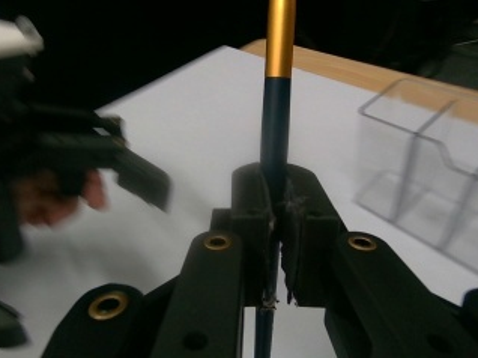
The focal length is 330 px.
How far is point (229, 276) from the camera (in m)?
0.06
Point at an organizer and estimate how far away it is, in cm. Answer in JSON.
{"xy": [457, 179], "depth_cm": 20.9}
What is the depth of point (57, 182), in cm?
20.2
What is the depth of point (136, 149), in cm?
43.7
